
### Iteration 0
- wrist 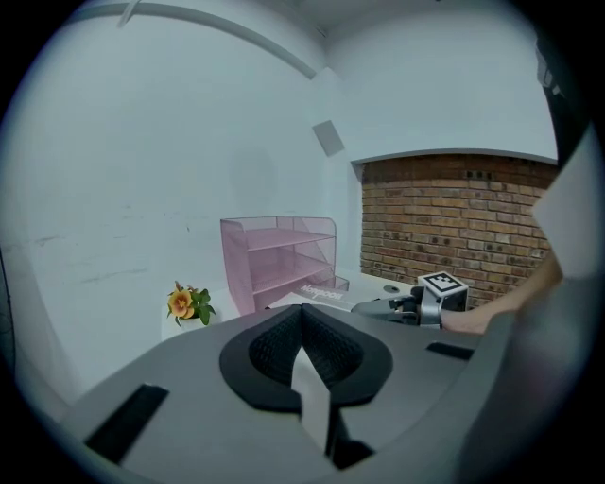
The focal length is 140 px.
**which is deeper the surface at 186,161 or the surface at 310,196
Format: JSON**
{"estimate": "surface at 310,196"}

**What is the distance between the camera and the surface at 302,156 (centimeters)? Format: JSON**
{"estimate_cm": 73.5}

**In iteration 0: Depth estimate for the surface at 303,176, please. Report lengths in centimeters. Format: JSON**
{"estimate_cm": 75.6}

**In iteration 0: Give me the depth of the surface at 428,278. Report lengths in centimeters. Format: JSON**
{"estimate_cm": 18.8}


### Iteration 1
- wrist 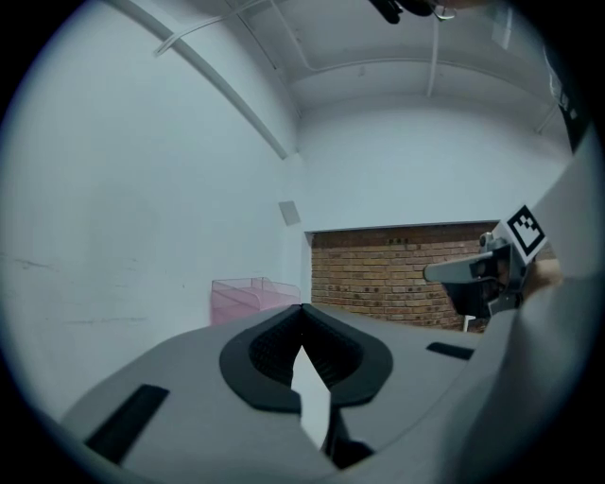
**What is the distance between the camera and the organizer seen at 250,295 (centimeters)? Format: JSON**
{"estimate_cm": 39.5}

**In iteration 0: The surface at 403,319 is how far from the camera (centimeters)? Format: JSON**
{"estimate_cm": 16.8}

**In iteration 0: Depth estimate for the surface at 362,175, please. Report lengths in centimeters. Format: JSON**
{"estimate_cm": 92.4}

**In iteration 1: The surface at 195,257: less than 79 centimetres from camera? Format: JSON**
{"estimate": true}

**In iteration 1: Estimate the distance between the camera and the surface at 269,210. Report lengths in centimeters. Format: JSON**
{"estimate_cm": 102.7}

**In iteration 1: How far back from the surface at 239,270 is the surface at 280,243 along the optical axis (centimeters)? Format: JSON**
{"estimate_cm": 39.2}

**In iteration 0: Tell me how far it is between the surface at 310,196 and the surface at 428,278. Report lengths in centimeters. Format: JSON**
{"estimate_cm": 71.4}

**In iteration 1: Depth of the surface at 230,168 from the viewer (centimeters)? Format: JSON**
{"estimate_cm": 69.9}

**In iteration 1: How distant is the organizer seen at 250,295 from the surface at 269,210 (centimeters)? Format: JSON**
{"estimate_cm": 74.2}

